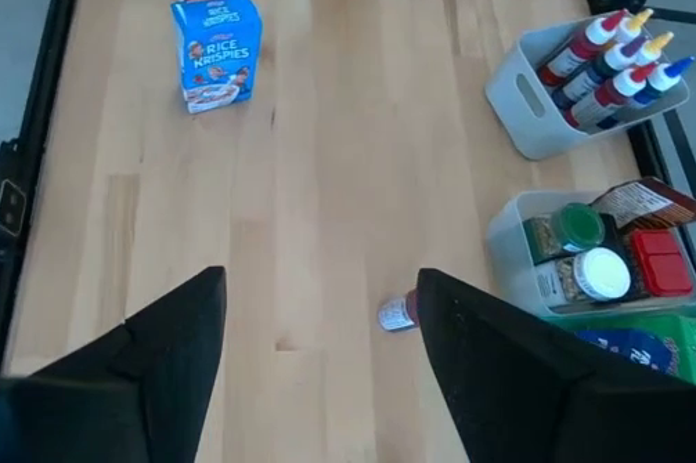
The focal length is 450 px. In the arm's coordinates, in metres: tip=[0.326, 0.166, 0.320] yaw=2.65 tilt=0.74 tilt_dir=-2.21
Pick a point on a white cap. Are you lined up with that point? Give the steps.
White cap: pixel (601, 274)
Spot straight below the gripper: (247, 360)
Error right in the image ≈ 0.299 m
Error up in the image ≈ 0.068 m
Image right, in the arm's axes = (cos(yaw), sin(yaw)) = (cos(2.65), sin(2.65)) = (-0.882, 0.472)
Image up, in the arm's axes = (-sin(yaw), cos(yaw)) = (-0.472, -0.882)
Move = error right * image right + error up * image up = 0.299 * (-0.882, 0.472) + 0.068 * (-0.472, -0.882) = (-0.296, 0.081) m
Target = tip + move = (0.326, 0.166) + (-0.296, 0.081) = (0.030, 0.247) m
Length of the move = sqrt((-0.296)^2 + 0.081^2) = 0.307 m
Lined up (within 0.02 m)? 0.307 >= 0.02, so no
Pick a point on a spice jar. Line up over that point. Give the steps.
Spice jar: pixel (565, 232)
Spot straight below the gripper: (247, 360)
Error right in the image ≈ 0.278 m
Error up in the image ≈ 0.107 m
Image right, in the arm's axes = (cos(yaw), sin(yaw)) = (cos(2.65), sin(2.65)) = (-0.882, 0.472)
Image up, in the arm's axes = (-sin(yaw), cos(yaw)) = (-0.472, -0.882)
Move = error right * image right + error up * image up = 0.278 * (-0.882, 0.472) + 0.107 * (-0.472, -0.882) = (-0.296, 0.037) m
Target = tip + move = (0.326, 0.166) + (-0.296, 0.037) = (0.030, 0.203) m
Length of the move = sqrt((-0.296)^2 + 0.037^2) = 0.298 m
Already lined up (within 0.02 m)? 0.298 >= 0.02, so no
